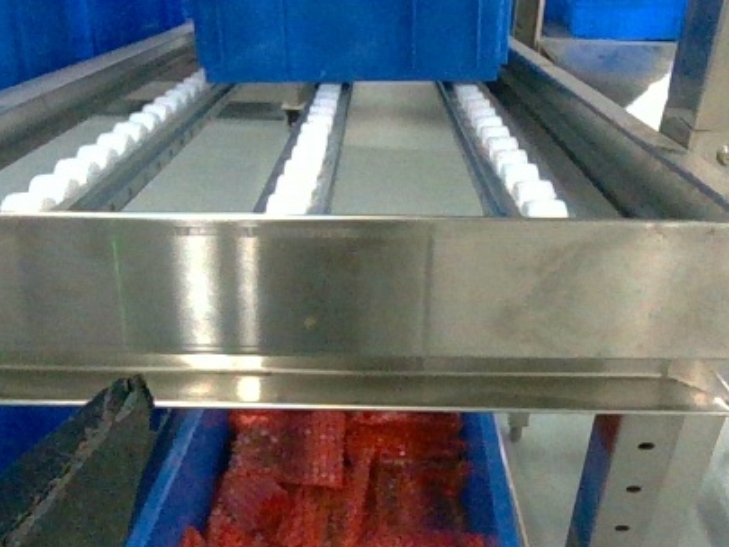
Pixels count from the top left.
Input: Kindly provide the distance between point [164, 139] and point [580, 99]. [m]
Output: 0.341 m
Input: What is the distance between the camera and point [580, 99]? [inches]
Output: 22.3 in
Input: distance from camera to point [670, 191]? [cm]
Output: 38.9 cm
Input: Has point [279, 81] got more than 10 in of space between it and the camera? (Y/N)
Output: Y
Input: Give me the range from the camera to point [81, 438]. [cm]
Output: 8.5 cm
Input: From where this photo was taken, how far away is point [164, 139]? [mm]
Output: 606 mm
